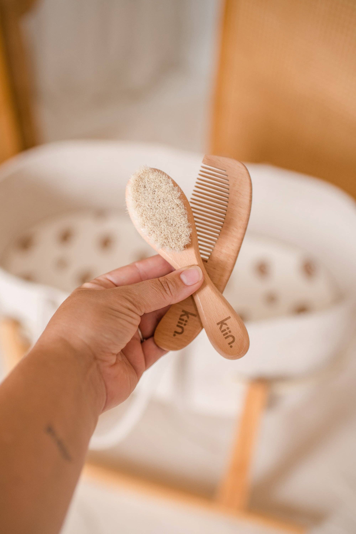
In this picture, how far from the camera is the wooden comb?
Options: 63.6 centimetres | 38.0 centimetres
38.0 centimetres
Compute the depth of the wooden baby brush at (183, 250) in camera coordinates.
Options: 36.2 centimetres | 17.1 centimetres | 8.1 centimetres
36.2 centimetres
Check whether the distance from the camera to the point at (311, 349) exceeds 110 centimetres.
Options: No | Yes
No
Please report the distance between the lens and the point at (66, 438).
Options: 16.5 centimetres | 29.9 centimetres
29.9 centimetres
what depth is the point at (293, 331) at
Options: 50.2 centimetres | 24.8 centimetres
50.2 centimetres
How long would a straight line from the wooden comb at (213, 240) to the wooden baby brush at (183, 250) be?
2.9 centimetres
